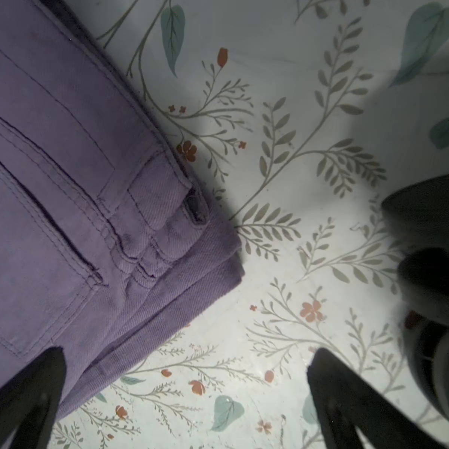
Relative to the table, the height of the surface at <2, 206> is 2.3 centimeters.
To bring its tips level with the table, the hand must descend 7.1 centimeters.
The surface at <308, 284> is 0.0 centimeters above the table.
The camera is 14.8 centimeters above the table.
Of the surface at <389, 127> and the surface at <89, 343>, the surface at <389, 127> is lower.
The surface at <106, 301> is 2.2 centimeters above the table.
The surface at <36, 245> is 2.4 centimeters above the table.
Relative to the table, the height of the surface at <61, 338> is 2.2 centimeters.
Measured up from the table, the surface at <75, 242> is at 1.9 centimeters.
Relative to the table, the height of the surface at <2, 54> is 2.3 centimeters.
